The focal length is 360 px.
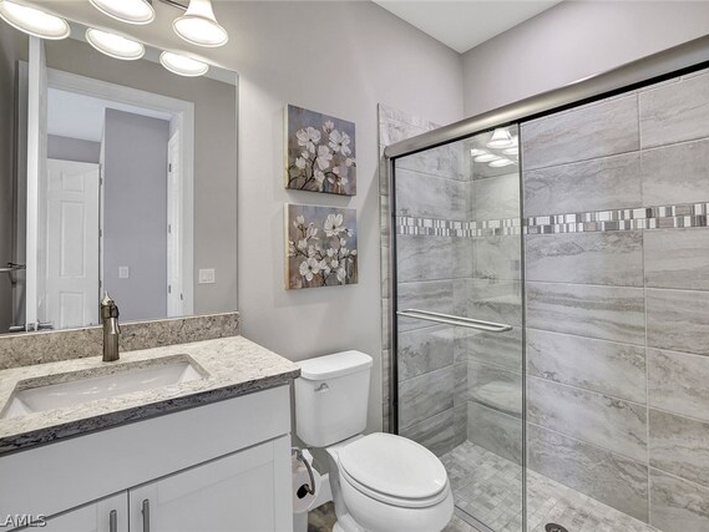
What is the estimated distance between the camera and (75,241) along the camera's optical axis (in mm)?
1226

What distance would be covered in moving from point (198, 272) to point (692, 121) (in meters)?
2.23

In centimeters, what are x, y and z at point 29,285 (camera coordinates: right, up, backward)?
(-105, -6, -116)

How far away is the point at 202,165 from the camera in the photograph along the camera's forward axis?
1.50 m

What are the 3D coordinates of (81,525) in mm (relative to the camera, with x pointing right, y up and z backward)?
(-595, -565, -782)

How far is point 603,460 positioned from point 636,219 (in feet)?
4.09

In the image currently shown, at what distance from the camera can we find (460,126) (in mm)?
1720

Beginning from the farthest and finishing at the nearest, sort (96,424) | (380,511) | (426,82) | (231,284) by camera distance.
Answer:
(426,82)
(231,284)
(380,511)
(96,424)

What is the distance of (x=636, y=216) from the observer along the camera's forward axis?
5.71ft

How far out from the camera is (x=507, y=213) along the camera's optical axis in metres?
1.68

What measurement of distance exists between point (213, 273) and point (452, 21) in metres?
2.10

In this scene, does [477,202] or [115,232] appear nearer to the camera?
[115,232]

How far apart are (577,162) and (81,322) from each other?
2415mm

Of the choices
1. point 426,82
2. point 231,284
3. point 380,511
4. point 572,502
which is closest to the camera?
point 380,511

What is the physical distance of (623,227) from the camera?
5.85ft

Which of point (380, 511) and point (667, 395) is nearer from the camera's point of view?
point (380, 511)

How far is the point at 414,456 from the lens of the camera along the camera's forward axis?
1.46 metres

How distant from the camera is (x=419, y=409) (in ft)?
6.86

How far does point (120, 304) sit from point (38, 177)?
485mm

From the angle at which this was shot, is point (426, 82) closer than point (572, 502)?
No

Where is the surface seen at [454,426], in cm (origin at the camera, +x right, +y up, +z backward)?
(56, -91, -202)

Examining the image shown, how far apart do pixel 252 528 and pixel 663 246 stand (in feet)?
6.63

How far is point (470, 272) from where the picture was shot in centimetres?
186
